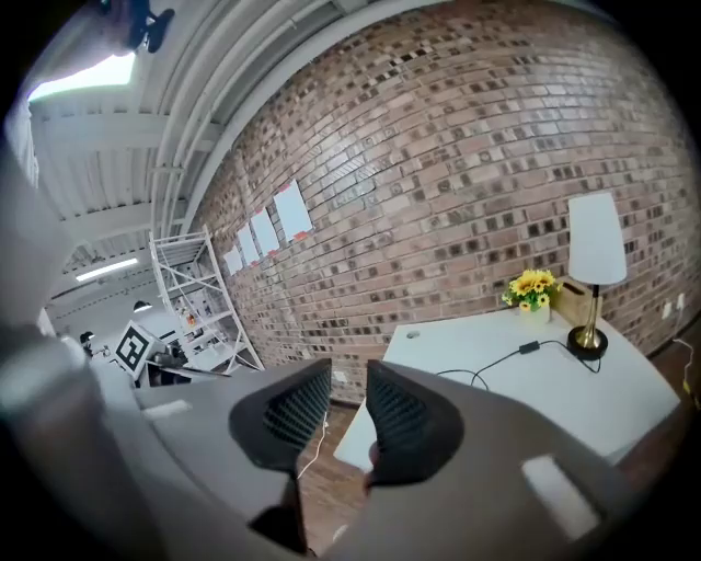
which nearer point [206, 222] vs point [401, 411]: point [401, 411]
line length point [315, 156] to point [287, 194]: 271 millimetres
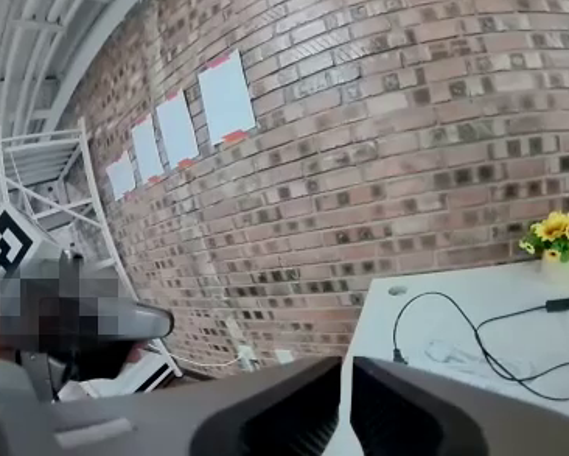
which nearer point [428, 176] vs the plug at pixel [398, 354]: the plug at pixel [398, 354]
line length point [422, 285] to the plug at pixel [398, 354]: 280 millimetres
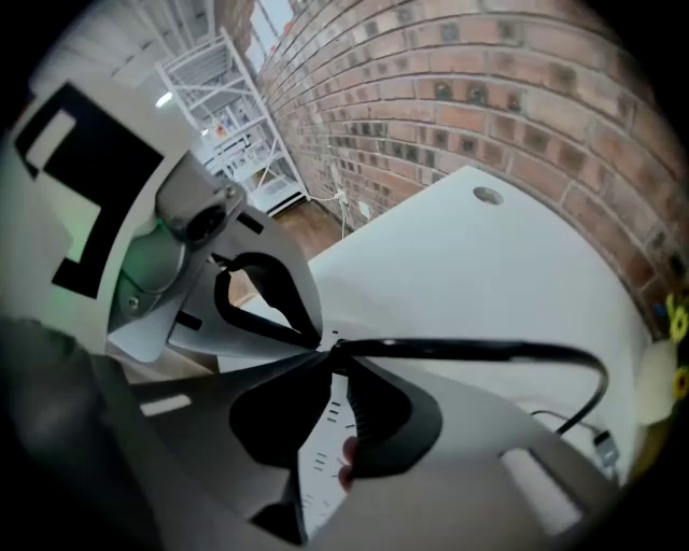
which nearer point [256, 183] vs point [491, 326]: point [491, 326]
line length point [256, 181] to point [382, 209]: 2238 millimetres
